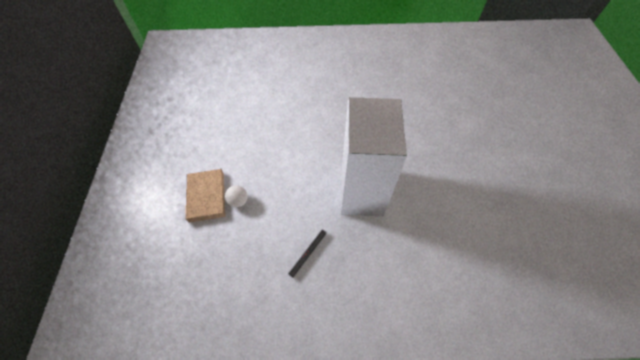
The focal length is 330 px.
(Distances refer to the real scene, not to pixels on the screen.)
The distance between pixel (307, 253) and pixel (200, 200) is 237mm.
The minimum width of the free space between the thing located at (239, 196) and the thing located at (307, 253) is 154mm.
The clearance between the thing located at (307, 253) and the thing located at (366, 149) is 49mm.
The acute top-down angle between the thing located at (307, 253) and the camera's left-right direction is 54°.
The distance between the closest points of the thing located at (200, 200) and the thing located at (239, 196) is 7mm.
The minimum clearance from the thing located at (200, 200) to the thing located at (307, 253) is 172mm.
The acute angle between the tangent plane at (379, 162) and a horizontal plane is 90°.
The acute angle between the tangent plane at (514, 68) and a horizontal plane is 0°.
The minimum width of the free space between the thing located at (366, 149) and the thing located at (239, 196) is 186mm.
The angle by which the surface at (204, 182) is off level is 0°.
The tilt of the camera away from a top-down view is 31°.
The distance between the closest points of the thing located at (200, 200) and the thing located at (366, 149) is 228mm.
